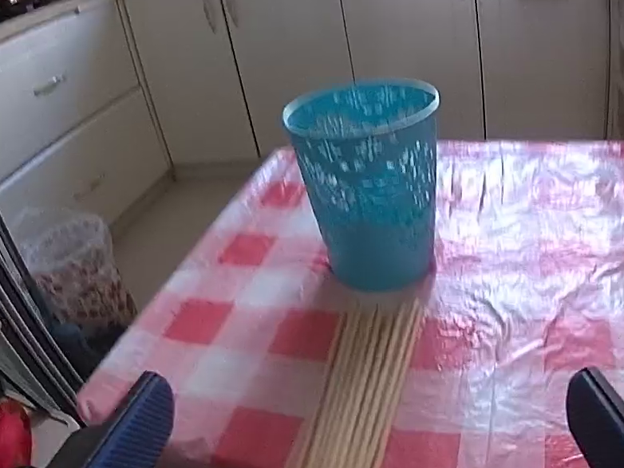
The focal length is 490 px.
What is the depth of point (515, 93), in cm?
130.3
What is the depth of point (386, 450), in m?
0.298
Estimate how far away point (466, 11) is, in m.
1.196
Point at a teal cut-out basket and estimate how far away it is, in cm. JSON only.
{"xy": [363, 143], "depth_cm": 34.9}
